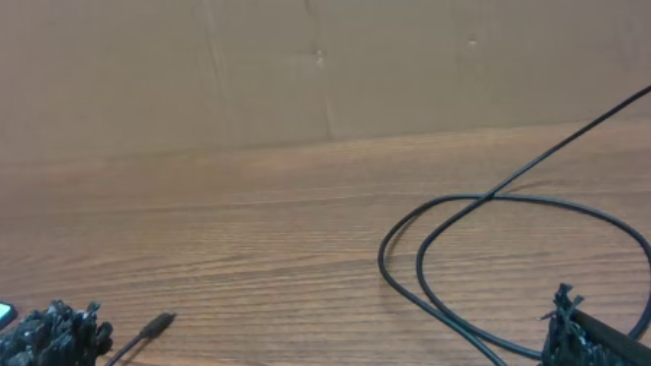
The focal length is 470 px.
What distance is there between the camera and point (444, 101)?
60.3 centimetres

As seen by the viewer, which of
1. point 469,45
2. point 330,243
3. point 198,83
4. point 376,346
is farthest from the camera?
point 198,83

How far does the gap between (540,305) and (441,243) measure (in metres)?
0.10

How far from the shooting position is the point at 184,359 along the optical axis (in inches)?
13.78

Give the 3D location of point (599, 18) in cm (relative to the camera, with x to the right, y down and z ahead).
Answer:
(31.0, -18.7, 52.0)

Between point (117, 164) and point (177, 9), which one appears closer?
point (177, 9)

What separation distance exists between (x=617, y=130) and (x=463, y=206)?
9.06 inches

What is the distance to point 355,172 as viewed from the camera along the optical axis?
561 millimetres

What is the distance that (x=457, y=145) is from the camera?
1.886ft

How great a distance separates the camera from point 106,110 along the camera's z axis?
0.72 metres

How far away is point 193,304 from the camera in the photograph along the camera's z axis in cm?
40.2

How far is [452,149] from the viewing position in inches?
22.42

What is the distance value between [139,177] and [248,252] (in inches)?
11.53

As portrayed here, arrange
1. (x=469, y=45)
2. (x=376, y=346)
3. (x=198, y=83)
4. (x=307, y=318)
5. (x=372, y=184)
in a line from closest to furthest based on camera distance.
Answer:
(x=376, y=346) → (x=307, y=318) → (x=372, y=184) → (x=469, y=45) → (x=198, y=83)

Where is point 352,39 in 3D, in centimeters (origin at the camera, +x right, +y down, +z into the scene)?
(3.4, -18.3, 59.2)

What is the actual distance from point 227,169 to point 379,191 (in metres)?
0.23

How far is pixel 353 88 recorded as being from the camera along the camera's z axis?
2.037 ft

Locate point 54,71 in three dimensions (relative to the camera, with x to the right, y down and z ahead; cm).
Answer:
(-41.8, -17.1, 70.8)

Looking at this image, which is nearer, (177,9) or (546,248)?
(546,248)

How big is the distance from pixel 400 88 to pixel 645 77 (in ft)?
0.93

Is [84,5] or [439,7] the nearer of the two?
[439,7]

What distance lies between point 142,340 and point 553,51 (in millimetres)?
528

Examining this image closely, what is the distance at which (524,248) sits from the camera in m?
0.39
